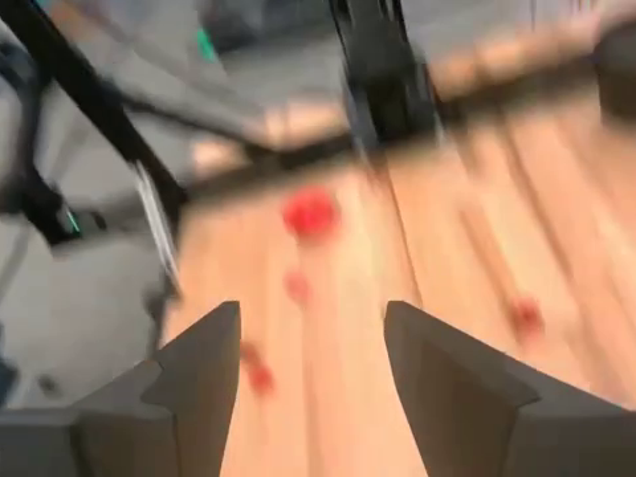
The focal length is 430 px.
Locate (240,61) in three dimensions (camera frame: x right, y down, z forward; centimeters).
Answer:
(-17.0, -38.4, 92.2)

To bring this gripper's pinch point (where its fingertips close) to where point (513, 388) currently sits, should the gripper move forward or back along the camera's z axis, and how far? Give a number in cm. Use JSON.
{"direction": "back", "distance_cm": 4.4}

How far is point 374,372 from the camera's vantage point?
441mm

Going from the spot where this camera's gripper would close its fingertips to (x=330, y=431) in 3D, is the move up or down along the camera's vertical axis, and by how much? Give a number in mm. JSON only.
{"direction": "down", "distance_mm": 168}

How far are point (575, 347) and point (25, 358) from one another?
81.71 inches

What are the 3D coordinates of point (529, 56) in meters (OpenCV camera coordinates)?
(0.295, -0.256, 0.632)

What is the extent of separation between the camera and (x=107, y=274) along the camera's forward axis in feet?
6.29

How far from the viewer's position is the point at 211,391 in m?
0.07

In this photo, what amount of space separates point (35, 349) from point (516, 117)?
2.02 meters

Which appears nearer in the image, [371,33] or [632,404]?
[632,404]

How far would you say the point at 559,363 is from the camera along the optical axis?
15.57 inches

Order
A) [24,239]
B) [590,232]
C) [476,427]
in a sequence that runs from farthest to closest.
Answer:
[24,239] → [590,232] → [476,427]

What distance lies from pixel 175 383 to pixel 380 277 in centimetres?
45.5

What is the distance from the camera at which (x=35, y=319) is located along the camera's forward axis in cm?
189.5

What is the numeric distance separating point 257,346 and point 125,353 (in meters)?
1.33

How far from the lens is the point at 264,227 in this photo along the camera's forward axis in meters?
0.62

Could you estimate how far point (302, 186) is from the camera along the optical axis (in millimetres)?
645

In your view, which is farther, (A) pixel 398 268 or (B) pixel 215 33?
(B) pixel 215 33

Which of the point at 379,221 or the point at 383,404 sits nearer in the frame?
the point at 383,404

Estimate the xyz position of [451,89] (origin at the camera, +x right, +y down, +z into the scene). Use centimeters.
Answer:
(18.9, -21.4, 63.7)

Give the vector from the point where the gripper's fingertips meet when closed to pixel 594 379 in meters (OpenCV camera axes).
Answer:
(0.231, 0.100, 0.271)

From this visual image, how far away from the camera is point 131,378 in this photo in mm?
63

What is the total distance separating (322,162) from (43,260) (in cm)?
214.0

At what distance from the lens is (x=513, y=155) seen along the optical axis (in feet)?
1.81

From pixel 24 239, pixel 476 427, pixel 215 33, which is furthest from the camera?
pixel 24 239

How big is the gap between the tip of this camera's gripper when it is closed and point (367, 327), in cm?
37.5

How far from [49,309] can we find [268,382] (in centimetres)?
188.5
